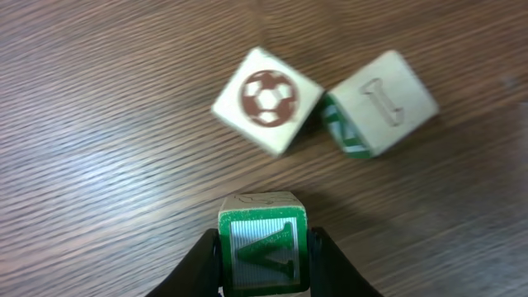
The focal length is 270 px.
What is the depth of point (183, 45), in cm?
13.1
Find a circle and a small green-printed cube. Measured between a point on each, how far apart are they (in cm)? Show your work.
Circle: at (268, 90), depth ≈ 9.9 cm
Small green-printed cube: at (382, 103), depth ≈ 9.9 cm
Offset in the image plane ≈ 4.3 cm
Depth offset = 9.9 − 9.9 = 0.0 cm
Distance = √(offset in the image plane² + depth offset²) = √(4.3² + 0.0²) = 4.3 cm
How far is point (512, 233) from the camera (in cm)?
12.6
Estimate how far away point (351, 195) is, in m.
0.127
